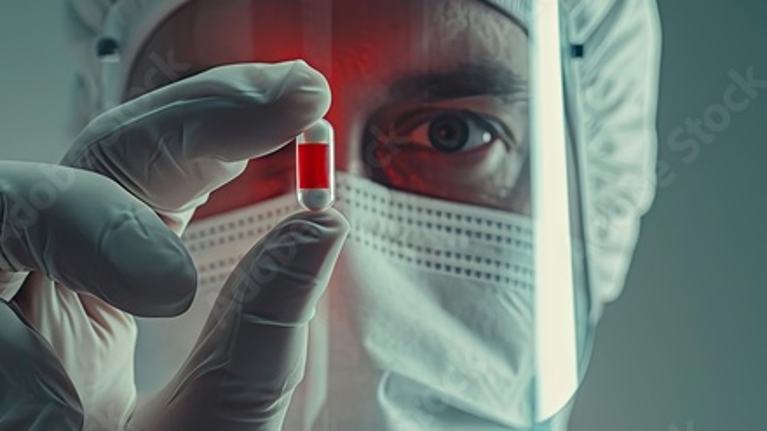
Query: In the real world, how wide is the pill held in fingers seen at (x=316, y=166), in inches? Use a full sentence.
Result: The width of the pill held in fingers seen at (x=316, y=166) is 0.3 inches.
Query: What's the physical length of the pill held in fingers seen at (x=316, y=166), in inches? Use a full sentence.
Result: The actual length of the pill held in fingers seen at (x=316, y=166) is close to 0.8 inches.
